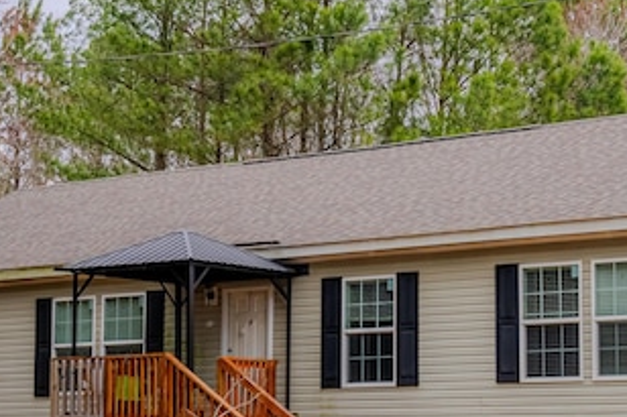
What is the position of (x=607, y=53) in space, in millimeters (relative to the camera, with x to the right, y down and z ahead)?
(6136, -3230, 34441)

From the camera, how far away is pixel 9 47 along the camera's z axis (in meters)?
42.1

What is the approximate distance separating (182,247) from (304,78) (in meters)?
13.5

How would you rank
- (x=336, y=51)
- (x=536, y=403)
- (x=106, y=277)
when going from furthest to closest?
(x=336, y=51), (x=106, y=277), (x=536, y=403)

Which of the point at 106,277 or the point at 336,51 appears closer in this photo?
the point at 106,277

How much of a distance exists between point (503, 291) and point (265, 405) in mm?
3371

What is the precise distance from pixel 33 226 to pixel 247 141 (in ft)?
32.7

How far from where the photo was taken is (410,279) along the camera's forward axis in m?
20.0

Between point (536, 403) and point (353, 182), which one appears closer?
point (536, 403)

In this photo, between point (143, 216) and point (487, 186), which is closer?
point (487, 186)

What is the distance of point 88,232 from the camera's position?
965 inches

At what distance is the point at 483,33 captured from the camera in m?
34.7

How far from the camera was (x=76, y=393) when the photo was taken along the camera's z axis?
20.6 meters

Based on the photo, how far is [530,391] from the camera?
18857 millimetres

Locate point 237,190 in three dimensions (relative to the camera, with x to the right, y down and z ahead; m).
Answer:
(-1.15, -0.27, 25.01)

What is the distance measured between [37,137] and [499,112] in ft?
45.3

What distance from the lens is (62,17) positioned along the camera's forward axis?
3679 cm

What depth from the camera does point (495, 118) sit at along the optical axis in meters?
33.7

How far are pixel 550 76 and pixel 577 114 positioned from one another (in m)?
0.96

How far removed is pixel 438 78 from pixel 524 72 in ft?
6.45

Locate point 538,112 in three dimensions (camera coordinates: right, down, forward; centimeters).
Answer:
(467, -199, 3431)

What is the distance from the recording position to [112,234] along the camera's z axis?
78.9 feet

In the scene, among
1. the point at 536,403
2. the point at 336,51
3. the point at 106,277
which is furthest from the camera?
the point at 336,51
